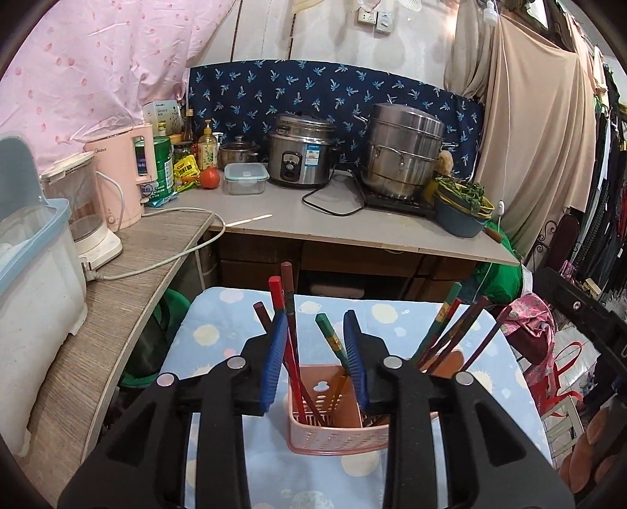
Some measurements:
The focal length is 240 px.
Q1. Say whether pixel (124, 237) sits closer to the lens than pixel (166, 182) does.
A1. yes

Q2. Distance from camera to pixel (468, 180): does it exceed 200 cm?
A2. no

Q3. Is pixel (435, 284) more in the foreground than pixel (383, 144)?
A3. no

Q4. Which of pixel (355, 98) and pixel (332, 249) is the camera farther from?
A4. pixel (355, 98)

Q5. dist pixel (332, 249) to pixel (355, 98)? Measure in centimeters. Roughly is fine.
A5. 70

